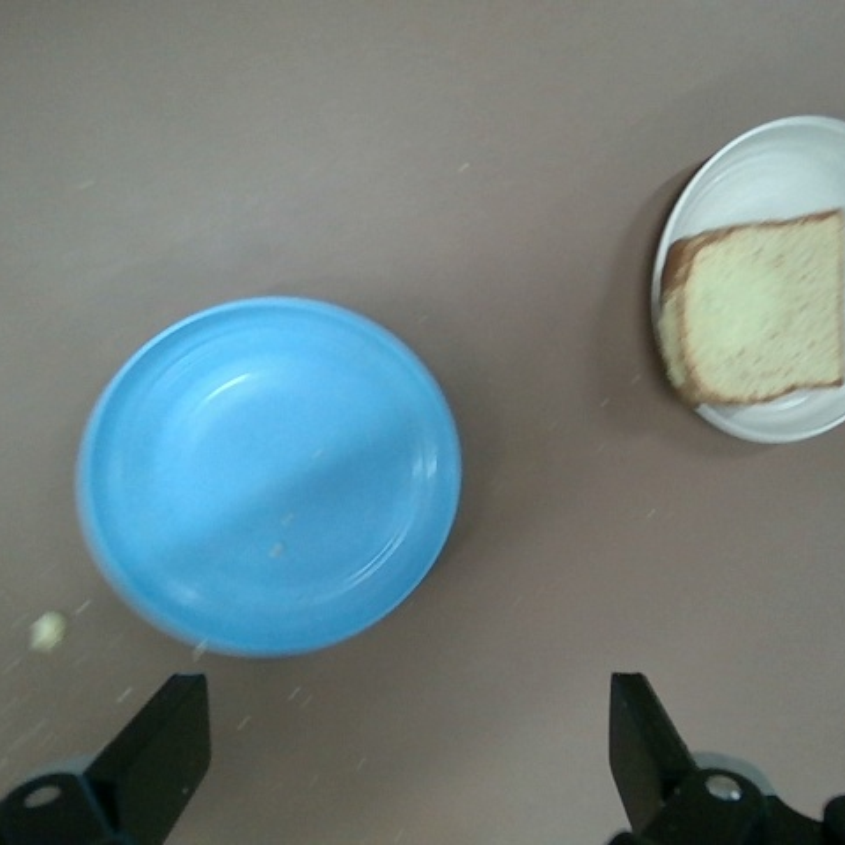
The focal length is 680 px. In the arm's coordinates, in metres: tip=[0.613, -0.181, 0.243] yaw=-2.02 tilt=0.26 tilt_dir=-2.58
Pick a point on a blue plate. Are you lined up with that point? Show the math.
Blue plate: pixel (270, 458)
Spot straight below the gripper: (346, 451)
Gap right in the image ~ -0.042 m
Gap up in the image ~ -0.001 m
Image right, in the arm's axes = (cos(yaw), sin(yaw)) = (cos(-2.02), sin(-2.02)) = (-0.434, -0.901)
Image up, in the arm's axes = (-sin(yaw), cos(yaw)) = (0.901, -0.434)
Move = gap right * image right + gap up * image up = -0.042 * (-0.434, -0.901) + (-0.001) * (0.901, -0.434) = (0.017, 0.038) m
Goal = tip + move = (0.613, -0.181) + (0.017, 0.038) = (0.630, -0.143) m
Distance to move = sqrt(0.017**2 + 0.038**2) = 0.042 m
Lined up (within 0.02 m)? 0.042 >= 0.02, so no
